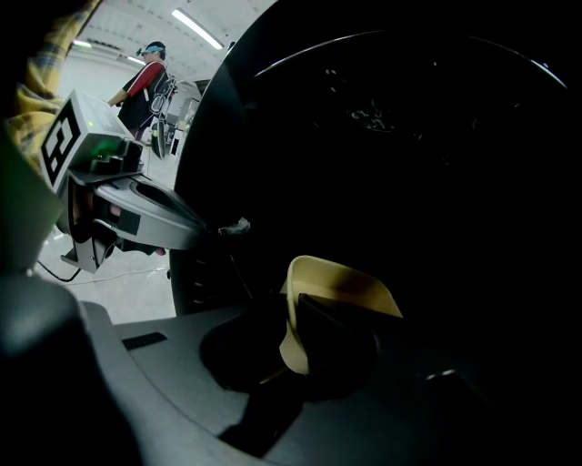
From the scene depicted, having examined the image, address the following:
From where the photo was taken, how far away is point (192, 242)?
0.352 feet

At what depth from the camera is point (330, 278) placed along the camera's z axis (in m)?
0.141

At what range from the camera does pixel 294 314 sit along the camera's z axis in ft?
0.309

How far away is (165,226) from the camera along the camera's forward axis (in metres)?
0.088

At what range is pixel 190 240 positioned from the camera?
0.347ft
